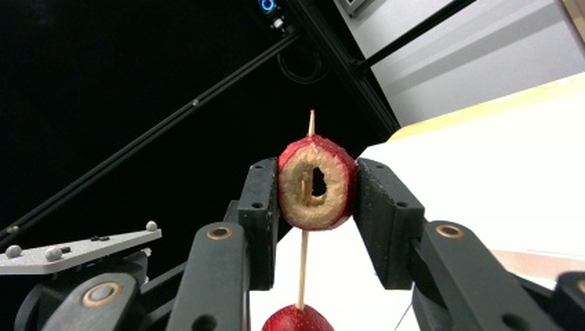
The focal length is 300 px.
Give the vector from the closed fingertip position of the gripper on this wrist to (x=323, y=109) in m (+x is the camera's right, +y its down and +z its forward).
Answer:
(0.157, -0.299, 1.471)

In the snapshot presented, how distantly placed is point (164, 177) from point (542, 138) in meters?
1.197

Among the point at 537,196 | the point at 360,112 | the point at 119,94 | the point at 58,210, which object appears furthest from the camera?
the point at 360,112

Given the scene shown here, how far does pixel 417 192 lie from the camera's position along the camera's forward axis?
0.371 m

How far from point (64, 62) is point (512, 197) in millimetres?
1367

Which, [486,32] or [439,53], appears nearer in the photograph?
[486,32]

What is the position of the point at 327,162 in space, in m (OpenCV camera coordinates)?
(0.011, -0.001, 0.097)

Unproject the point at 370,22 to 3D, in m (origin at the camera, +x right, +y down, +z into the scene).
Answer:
(0.428, -0.777, 1.630)

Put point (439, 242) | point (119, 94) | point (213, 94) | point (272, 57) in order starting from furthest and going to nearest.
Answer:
1. point (272, 57)
2. point (213, 94)
3. point (119, 94)
4. point (439, 242)

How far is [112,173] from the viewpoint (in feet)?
3.700

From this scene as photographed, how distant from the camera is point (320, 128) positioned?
157.0 centimetres

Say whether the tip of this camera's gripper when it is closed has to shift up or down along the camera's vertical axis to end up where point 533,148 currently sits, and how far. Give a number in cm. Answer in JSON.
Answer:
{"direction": "up", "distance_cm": 2.3}

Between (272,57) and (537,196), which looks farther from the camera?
(272,57)

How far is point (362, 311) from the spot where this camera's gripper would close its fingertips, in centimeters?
20.5

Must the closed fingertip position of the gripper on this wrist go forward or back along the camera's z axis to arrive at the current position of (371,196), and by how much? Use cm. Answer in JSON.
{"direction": "back", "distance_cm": 2.4}

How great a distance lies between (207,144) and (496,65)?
1.342 m

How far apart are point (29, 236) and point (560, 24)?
2.077 m

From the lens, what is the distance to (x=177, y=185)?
1237 millimetres

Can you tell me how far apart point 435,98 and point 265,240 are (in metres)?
1.776

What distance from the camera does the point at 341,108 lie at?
1631 millimetres

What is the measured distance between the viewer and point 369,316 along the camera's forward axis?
0.256 m

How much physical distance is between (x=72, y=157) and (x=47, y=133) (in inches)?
4.47

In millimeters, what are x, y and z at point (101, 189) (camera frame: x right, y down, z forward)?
(-709, 92, 1109)

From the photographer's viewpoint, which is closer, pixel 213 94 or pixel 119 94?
pixel 119 94

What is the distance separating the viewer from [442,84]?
5.124 ft

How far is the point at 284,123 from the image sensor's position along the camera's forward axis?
58.28 inches

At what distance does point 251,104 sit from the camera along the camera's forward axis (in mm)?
1403
